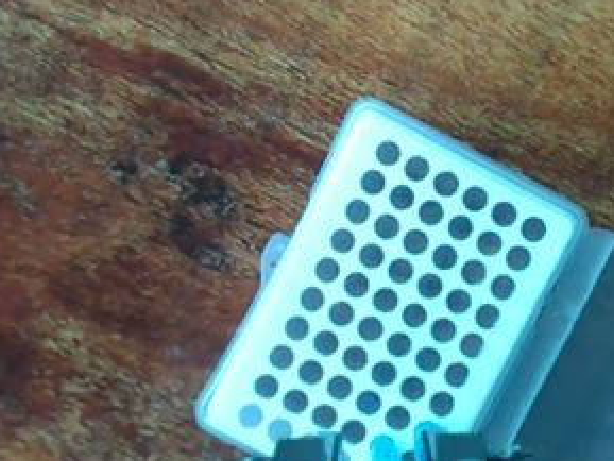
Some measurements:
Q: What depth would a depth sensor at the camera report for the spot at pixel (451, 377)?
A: 30.6 cm.
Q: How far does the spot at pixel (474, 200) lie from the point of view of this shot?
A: 30.2 cm.
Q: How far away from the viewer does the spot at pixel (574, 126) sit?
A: 35.3 cm.
